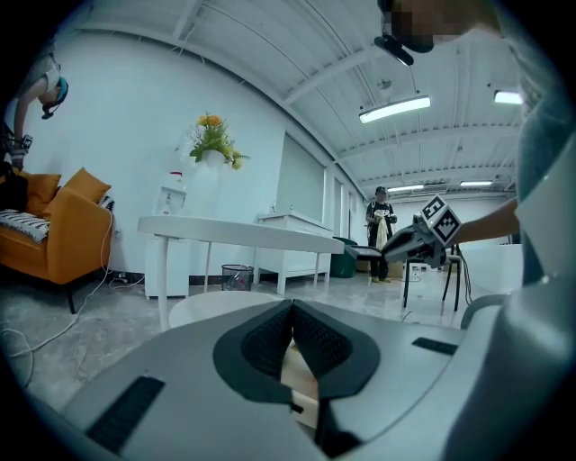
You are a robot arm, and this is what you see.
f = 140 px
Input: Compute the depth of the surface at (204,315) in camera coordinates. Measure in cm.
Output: 34.1
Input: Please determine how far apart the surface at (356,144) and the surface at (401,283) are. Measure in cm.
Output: 302.8
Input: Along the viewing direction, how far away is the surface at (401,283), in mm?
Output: 1776
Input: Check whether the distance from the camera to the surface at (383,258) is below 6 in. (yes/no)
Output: no
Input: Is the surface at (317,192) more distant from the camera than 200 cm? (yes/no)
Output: yes
